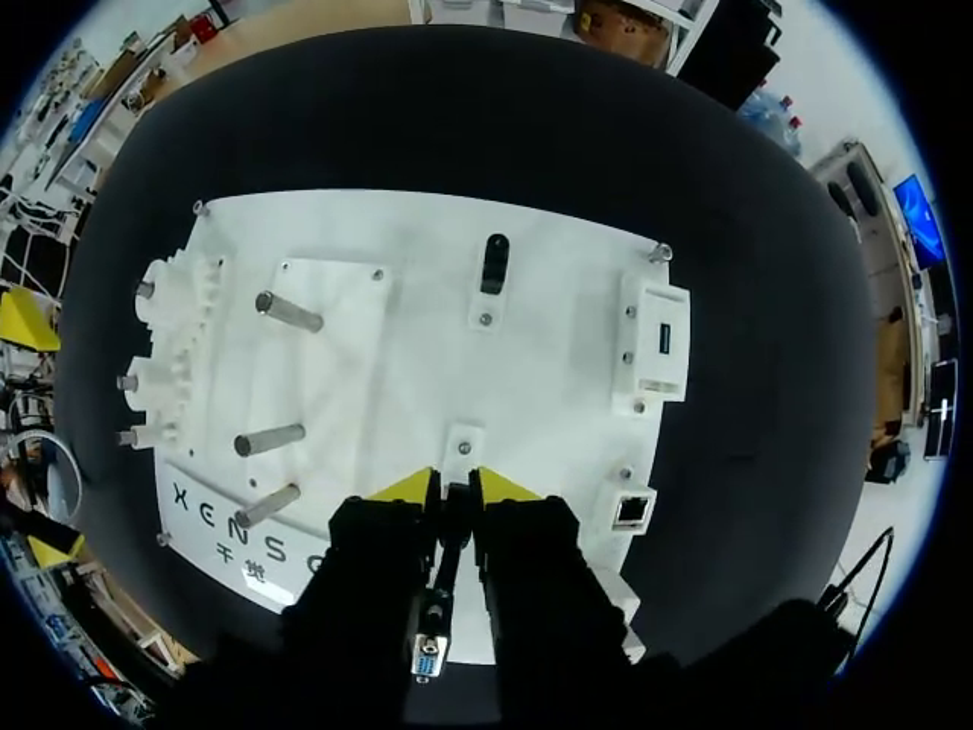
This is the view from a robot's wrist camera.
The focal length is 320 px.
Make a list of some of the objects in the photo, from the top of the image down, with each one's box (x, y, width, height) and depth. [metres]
white assembly board: [155, 190, 514, 473]; 0.134 m
metal peg: [648, 243, 25, 20]; 0.134 m
white ethernet port block: [613, 272, 77, 145]; 0.116 m
metal peg: [255, 290, 69, 43]; 0.093 m
metal peg: [234, 424, 72, 34]; 0.089 m
metal peg: [234, 484, 67, 45]; 0.102 m

